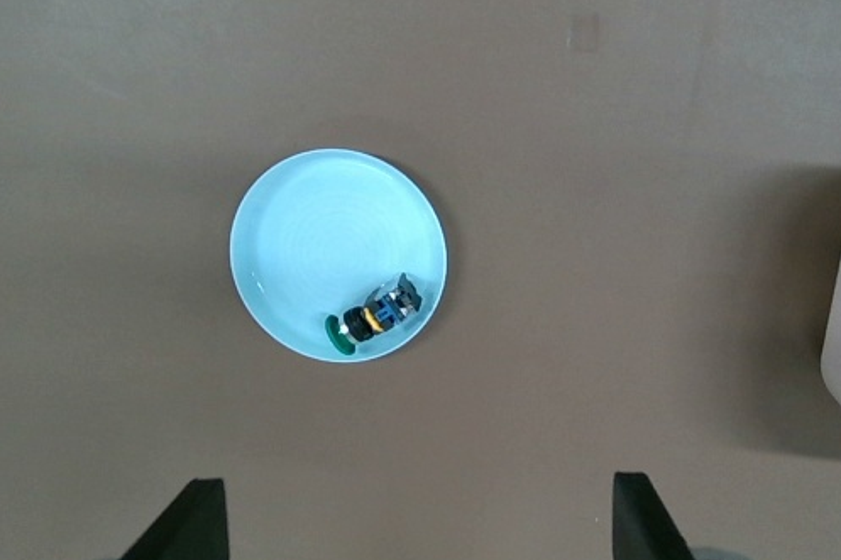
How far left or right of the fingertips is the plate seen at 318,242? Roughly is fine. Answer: Close to 5 inches to the left.
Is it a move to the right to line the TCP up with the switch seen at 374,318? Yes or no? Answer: no
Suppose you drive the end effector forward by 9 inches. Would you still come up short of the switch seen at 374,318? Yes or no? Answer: yes
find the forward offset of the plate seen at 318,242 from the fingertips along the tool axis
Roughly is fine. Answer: About 16 inches along the axis.
